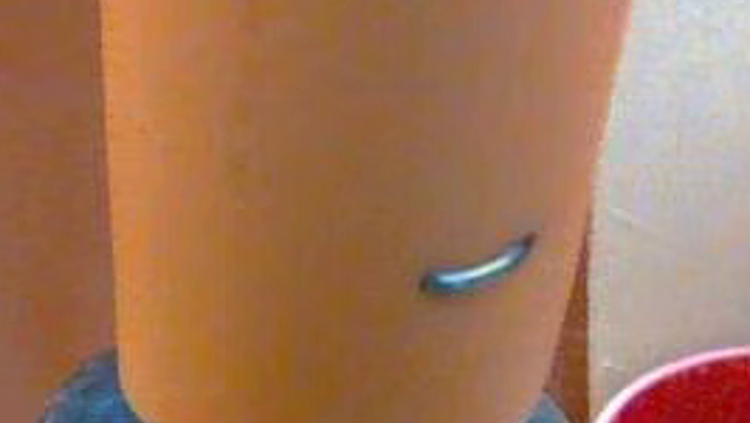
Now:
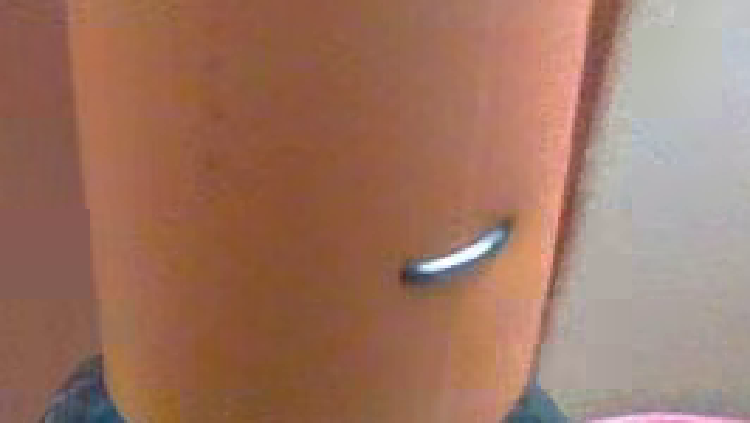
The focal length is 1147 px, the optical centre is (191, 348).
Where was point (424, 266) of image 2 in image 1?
moved
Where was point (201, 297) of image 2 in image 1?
moved
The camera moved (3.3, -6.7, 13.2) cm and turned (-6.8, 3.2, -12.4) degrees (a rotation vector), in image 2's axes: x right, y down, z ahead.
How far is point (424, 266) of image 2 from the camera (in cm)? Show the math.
Match in image 1: it moved, so can't triangulate
Estimated depth ≈ 5.6 cm
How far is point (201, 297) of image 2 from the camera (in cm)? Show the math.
Match in image 1: it moved, so can't triangulate
Estimated depth ≈ 5.7 cm
